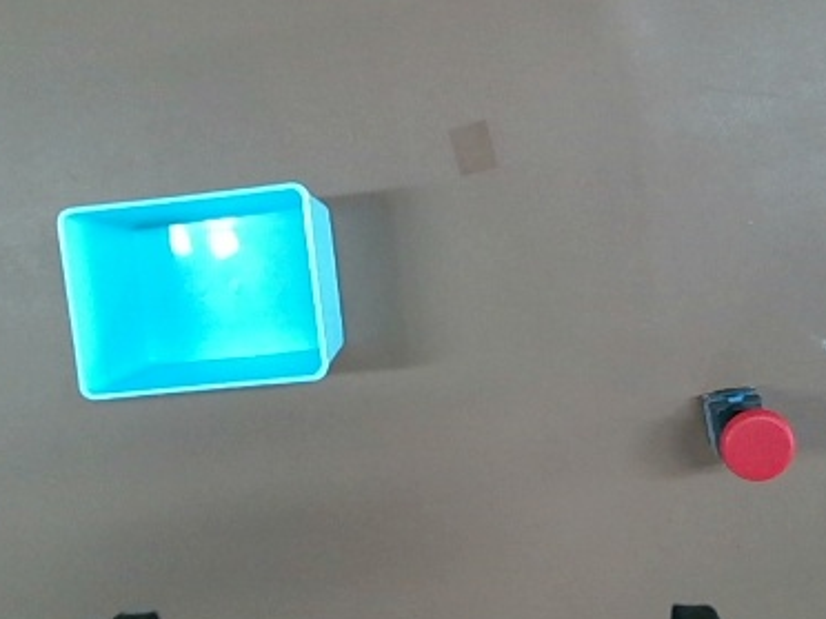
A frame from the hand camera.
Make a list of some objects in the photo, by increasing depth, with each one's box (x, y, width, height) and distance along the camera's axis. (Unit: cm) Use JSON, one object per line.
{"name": "red push button", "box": [719, 408, 78, 73], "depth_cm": 45.3}
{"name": "blue plastic box", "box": [58, 184, 286, 215], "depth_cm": 54.4}

